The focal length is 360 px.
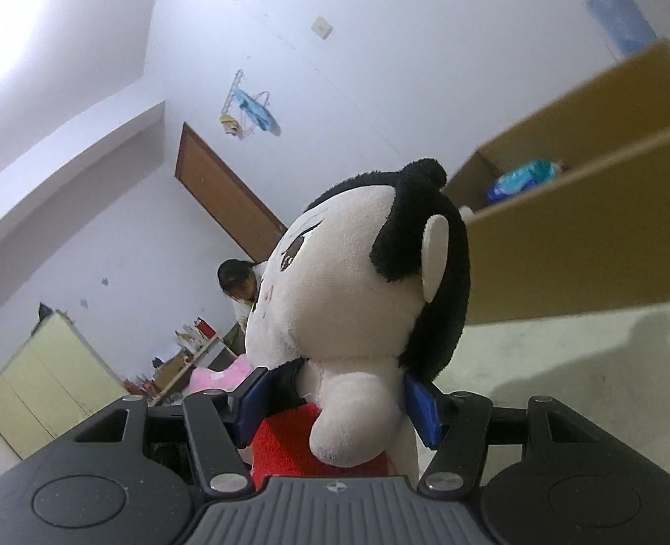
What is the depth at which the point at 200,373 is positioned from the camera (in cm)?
153.8

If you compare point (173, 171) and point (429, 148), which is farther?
point (173, 171)

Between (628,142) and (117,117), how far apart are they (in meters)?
2.905

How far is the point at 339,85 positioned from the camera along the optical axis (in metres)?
1.512

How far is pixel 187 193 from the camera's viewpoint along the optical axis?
305.6 centimetres

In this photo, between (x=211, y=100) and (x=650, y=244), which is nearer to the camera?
(x=650, y=244)

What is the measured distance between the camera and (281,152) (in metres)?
2.067

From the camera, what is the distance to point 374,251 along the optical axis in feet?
0.388

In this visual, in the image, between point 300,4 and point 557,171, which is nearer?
point 557,171

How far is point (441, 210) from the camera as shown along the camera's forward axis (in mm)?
121

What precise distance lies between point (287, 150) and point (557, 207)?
6.540ft

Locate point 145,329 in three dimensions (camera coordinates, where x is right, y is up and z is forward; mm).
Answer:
(-1501, -440, 2633)

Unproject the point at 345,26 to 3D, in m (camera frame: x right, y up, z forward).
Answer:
(0.040, 1.009, 1.278)

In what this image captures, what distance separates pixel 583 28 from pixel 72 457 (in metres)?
1.265

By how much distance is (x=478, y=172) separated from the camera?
1.683ft

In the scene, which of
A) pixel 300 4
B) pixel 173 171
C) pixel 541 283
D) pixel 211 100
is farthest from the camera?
pixel 173 171

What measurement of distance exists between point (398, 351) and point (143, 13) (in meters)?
2.687

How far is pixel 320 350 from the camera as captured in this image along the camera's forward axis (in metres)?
0.120

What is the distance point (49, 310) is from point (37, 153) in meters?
1.131

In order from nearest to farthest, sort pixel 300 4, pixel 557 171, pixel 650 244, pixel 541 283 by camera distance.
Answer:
pixel 650 244, pixel 541 283, pixel 557 171, pixel 300 4

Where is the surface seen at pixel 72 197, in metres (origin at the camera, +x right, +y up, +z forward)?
(-2.152, 0.634, 2.444)

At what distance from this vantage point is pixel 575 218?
7.26 inches

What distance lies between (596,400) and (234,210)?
2864 millimetres
